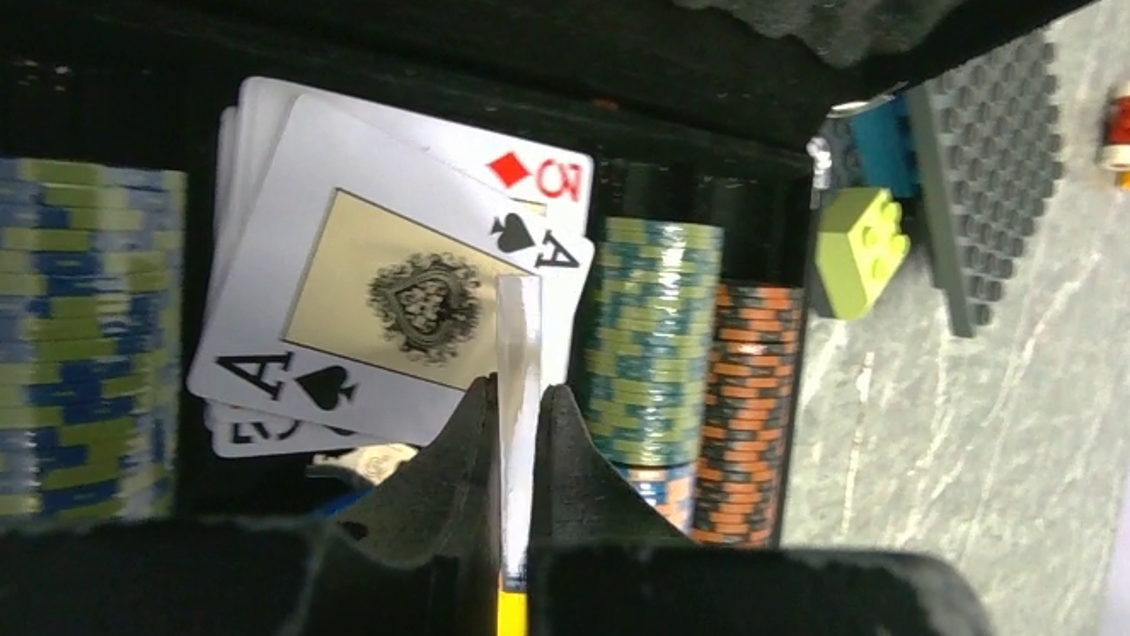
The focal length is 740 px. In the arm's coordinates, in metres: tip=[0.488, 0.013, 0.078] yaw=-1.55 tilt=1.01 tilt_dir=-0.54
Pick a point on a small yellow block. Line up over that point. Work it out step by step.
Small yellow block: at (864, 244)
Spot straight below the gripper: (443, 372)
Gap right in the image ≈ 0.187 m
Gap up in the image ≈ 0.031 m
Image right, in the arm's axes = (cos(yaw), sin(yaw)) = (cos(-1.55), sin(-1.55)) = (0.021, -1.000)
Image up, in the arm's axes = (-sin(yaw), cos(yaw)) = (1.000, 0.021)
Move = gap right × image right + gap up × image up = 0.187 × (0.021, -1.000) + 0.031 × (1.000, 0.021) = (0.035, -0.186) m
Target = tip + move = (0.488, 0.013) + (0.035, -0.186) = (0.523, -0.173) m
Length of the move = √(0.035² + (-0.186)²) = 0.189 m
Lined up to begin with (within 0.02 m)? 0.189 ≥ 0.02, so no
